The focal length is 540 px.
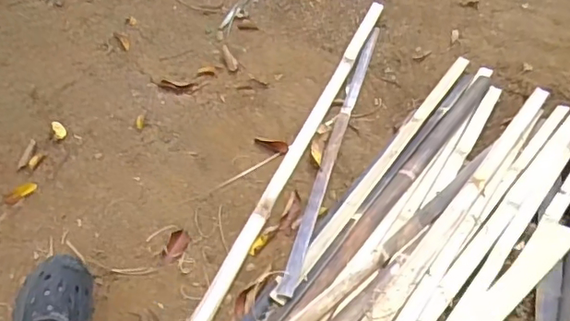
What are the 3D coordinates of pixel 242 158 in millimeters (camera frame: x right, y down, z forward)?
(-95, -5, 1194)

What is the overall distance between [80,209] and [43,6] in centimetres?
75.8

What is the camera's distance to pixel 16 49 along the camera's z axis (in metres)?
1.411

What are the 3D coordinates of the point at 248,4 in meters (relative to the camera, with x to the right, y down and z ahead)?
(-0.107, -0.459, 1.584)

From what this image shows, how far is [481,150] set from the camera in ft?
4.113

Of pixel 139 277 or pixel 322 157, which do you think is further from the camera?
pixel 322 157

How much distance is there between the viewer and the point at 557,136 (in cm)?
127.9

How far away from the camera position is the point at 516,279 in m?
0.990

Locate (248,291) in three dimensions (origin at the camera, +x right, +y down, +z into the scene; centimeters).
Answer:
(-6.7, 24.0, 98.7)

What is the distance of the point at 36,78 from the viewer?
1343 millimetres

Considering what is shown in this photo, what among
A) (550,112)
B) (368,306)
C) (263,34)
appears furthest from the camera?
(263,34)

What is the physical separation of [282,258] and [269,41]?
0.670 meters

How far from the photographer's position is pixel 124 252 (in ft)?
3.373

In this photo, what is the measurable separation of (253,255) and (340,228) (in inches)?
7.25

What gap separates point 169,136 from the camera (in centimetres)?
123.6

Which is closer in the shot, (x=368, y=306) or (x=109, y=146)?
(x=368, y=306)

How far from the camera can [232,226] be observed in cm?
108.6

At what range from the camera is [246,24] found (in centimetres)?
151.8

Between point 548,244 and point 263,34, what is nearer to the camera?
point 548,244

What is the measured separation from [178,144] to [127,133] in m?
0.122

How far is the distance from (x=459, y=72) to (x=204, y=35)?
0.697 meters

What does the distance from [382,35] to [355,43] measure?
0.096 m

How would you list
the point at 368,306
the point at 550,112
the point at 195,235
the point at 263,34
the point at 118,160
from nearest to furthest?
the point at 368,306, the point at 195,235, the point at 118,160, the point at 550,112, the point at 263,34
